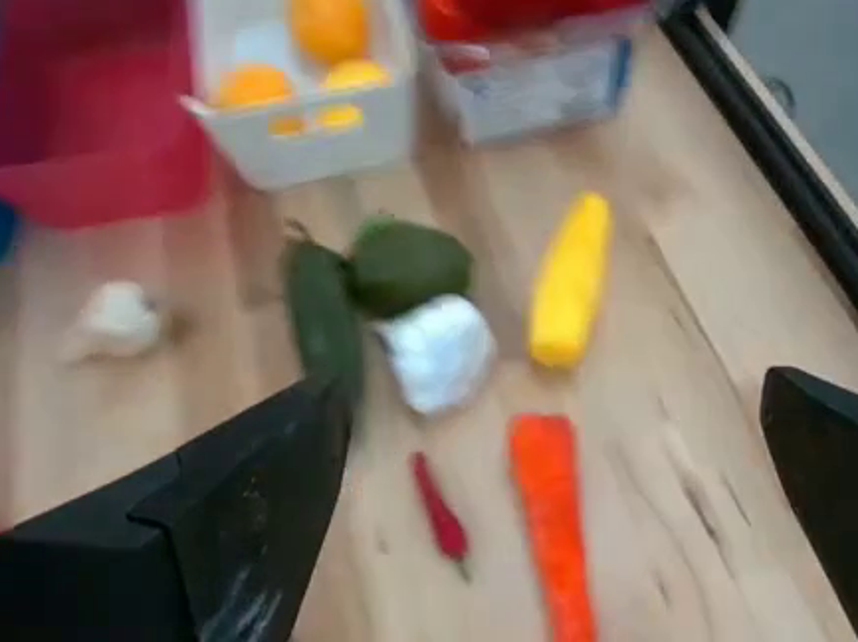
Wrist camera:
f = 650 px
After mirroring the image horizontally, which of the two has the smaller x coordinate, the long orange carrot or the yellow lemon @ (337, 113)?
the long orange carrot
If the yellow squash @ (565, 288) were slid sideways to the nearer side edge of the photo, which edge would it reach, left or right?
right
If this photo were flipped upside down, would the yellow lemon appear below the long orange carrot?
yes
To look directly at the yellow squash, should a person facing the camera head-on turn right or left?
left
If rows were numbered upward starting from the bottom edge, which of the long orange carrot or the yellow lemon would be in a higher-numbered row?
the yellow lemon
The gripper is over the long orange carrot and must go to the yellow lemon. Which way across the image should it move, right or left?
left
